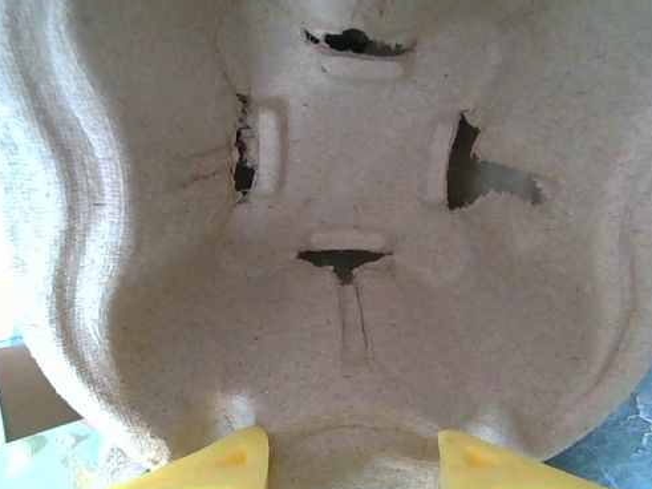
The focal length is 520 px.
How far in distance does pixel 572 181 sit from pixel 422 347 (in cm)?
4.3

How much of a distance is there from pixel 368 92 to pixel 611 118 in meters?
0.049

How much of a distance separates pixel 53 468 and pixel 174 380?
147 mm

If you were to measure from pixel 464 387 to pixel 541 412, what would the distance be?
0.047ft

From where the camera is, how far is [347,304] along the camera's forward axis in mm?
113

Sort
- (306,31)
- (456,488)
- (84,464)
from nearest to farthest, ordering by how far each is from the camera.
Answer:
1. (456,488)
2. (306,31)
3. (84,464)

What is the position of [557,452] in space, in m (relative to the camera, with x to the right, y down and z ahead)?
(0.041, 0.037, 0.089)

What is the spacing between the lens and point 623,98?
77 mm

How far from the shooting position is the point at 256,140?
113mm

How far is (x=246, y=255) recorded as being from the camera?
0.383 feet

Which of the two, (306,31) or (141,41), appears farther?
(306,31)

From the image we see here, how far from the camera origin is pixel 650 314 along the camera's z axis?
3.19 inches

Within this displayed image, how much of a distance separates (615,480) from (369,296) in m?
0.093

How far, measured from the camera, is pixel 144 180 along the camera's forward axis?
81 mm

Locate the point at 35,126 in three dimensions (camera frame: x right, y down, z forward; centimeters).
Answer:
(-3.7, -1.5, 6.9)

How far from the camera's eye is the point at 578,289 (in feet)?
0.292

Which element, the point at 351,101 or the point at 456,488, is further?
the point at 351,101

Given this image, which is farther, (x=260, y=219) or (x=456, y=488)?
(x=260, y=219)

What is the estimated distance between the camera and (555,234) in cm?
9.3

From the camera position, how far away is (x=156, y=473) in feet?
0.245

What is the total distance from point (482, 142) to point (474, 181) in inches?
0.43

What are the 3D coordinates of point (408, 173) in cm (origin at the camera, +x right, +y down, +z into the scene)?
(1.9, -1.6, 11.8)

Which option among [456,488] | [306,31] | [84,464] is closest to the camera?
[456,488]
